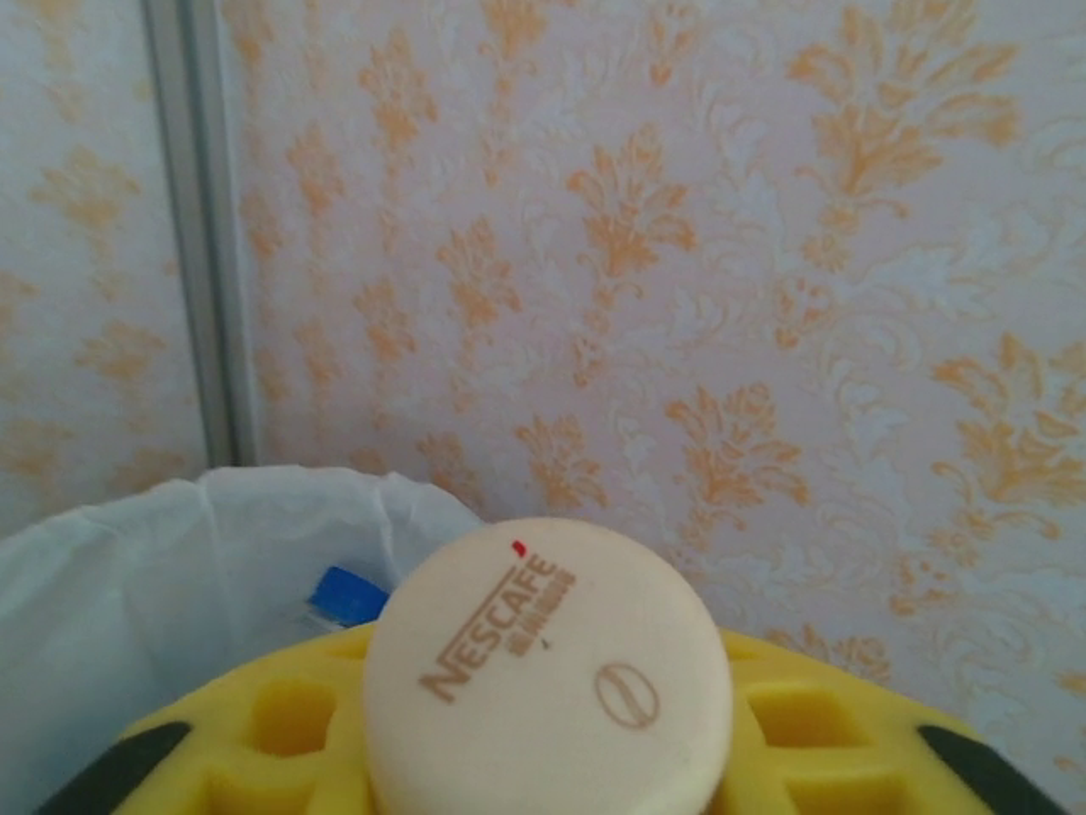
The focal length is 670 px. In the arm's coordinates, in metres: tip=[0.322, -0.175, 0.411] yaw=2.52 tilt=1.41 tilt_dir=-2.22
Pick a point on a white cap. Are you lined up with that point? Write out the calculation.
White cap: at (548, 678)
Spot straight below the gripper: (552, 651)
Offset right in the picture ≈ -0.006 m
Offset up in the picture ≈ -0.022 m
Picture right, in the arm's axes = (cos(yaw), sin(yaw)) = (cos(2.52), sin(2.52)) = (-0.813, 0.582)
Picture up, in the arm's axes = (-sin(yaw), cos(yaw)) = (-0.582, -0.813)
Move = offset right × picture right + offset up × picture up = -0.006 × (-0.813, 0.582) + (-0.022) × (-0.582, -0.813) = (0.018, 0.014) m
Goal = tip + move = (0.322, -0.175) + (0.018, 0.014) = (0.340, -0.161) m
Length of the move = √(0.018² + 0.014²) = 0.023 m
Lined up (within 0.02 m)? 0.023 ≥ 0.02, so no
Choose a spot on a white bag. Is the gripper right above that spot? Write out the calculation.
White bag: at (133, 598)
Spot straight below the gripper: (552, 651)
Offset right in the picture ≈ -0.135 m
Offset up in the picture ≈ 0.104 m
Picture right, in the arm's axes = (cos(yaw), sin(yaw)) = (cos(2.52), sin(2.52)) = (-0.813, 0.582)
Picture up, in the arm's axes = (-sin(yaw), cos(yaw)) = (-0.582, -0.813)
Move = offset right × picture right + offset up × picture up = -0.135 × (-0.813, 0.582) + 0.104 × (-0.582, -0.813) = (0.049, -0.163) m
Goal = tip + move = (0.322, -0.175) + (0.049, -0.163) = (0.371, -0.338) m
Length of the move = √(0.049² + (-0.163)²) = 0.170 m
Lined up (within 0.02 m)? 0.170 ≥ 0.02, so no
